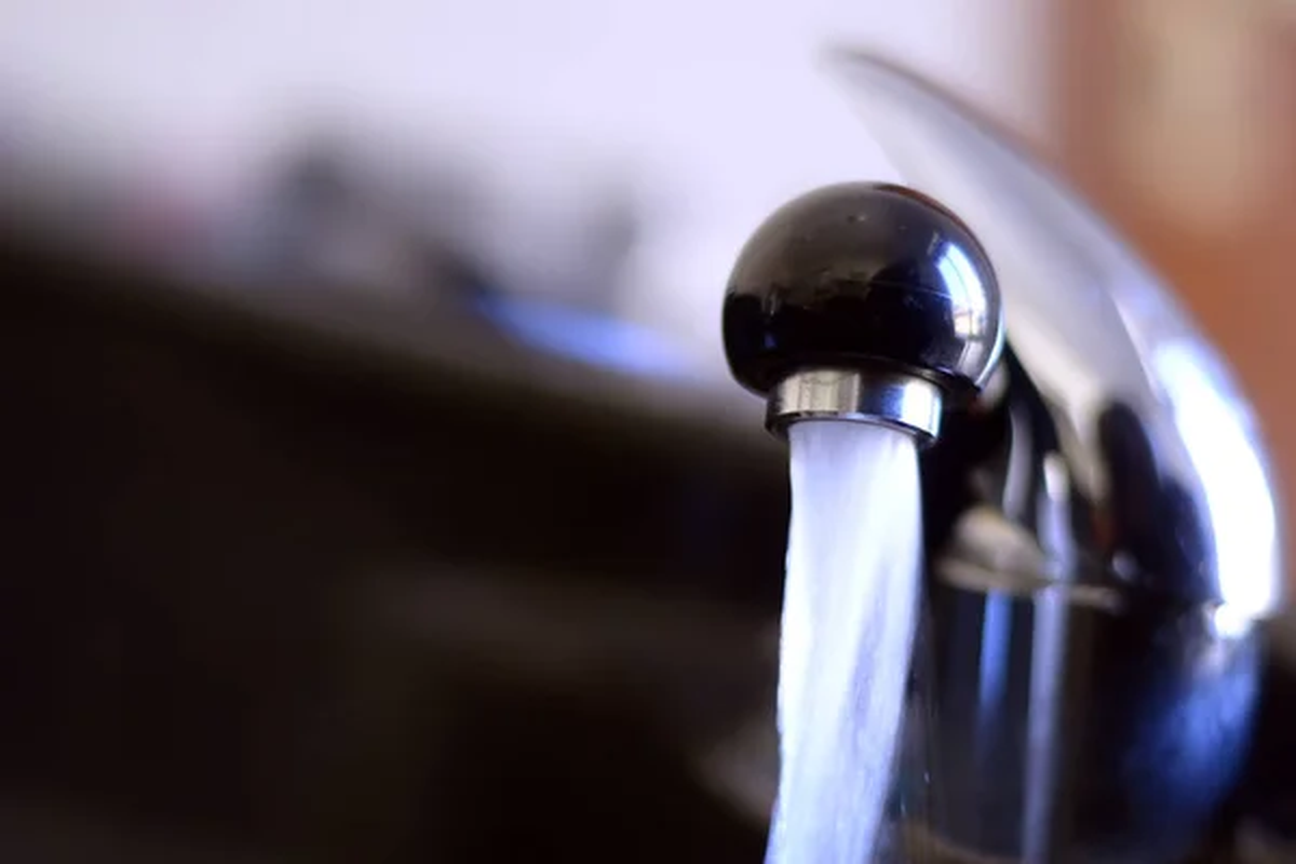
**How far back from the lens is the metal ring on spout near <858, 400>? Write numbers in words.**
Twenty-seven centimetres.

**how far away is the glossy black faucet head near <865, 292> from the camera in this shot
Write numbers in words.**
Twenty-six centimetres.

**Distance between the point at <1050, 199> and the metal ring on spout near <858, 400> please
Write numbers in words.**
Ten centimetres.

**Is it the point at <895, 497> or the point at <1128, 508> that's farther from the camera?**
The point at <1128, 508>.

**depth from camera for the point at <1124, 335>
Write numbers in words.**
Thirty-four centimetres.

